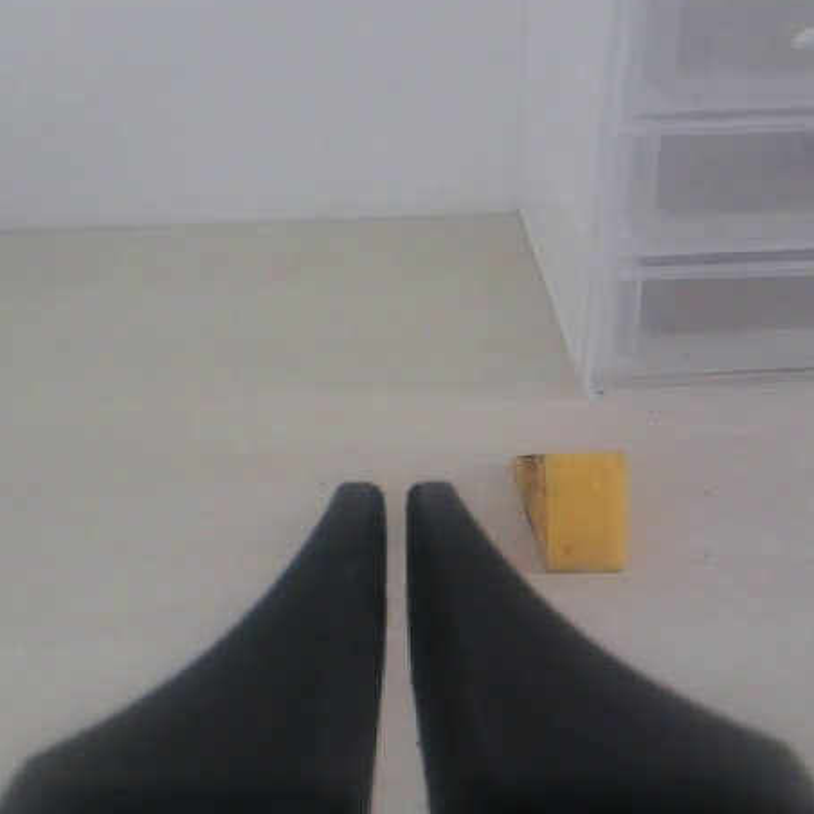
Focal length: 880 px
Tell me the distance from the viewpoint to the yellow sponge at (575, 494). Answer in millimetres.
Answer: Around 358 mm
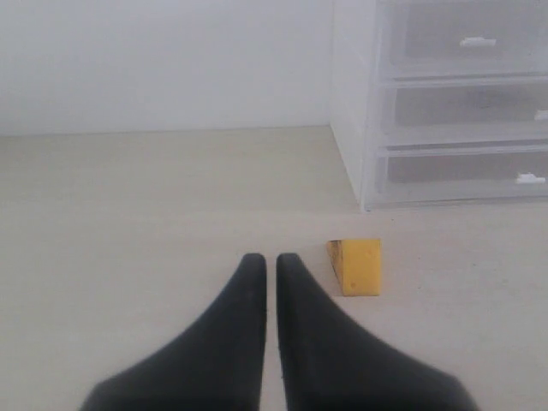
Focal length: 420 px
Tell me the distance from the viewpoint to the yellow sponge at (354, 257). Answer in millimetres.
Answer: Around 358 mm
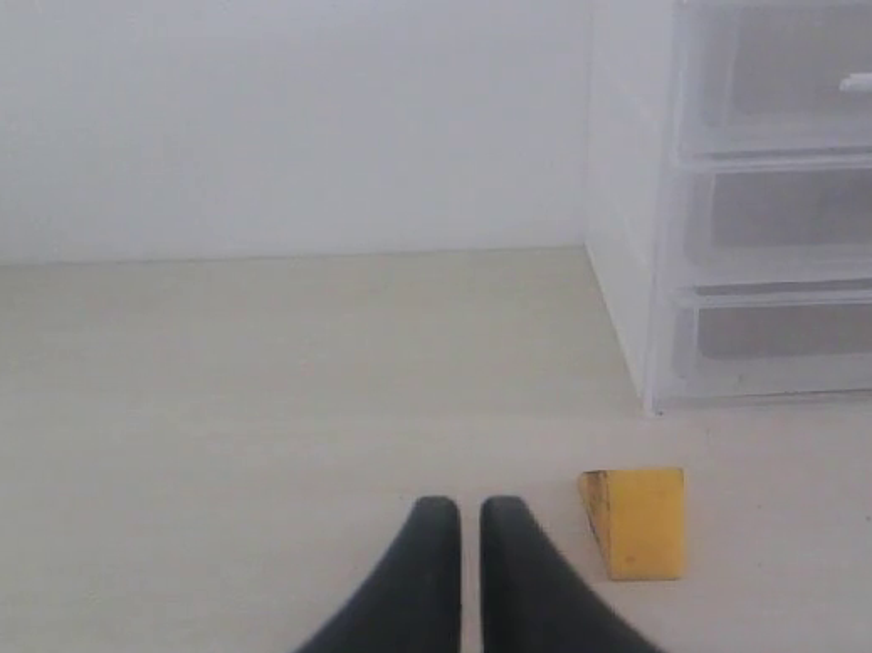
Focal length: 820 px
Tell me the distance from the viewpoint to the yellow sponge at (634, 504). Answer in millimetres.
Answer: Around 358 mm
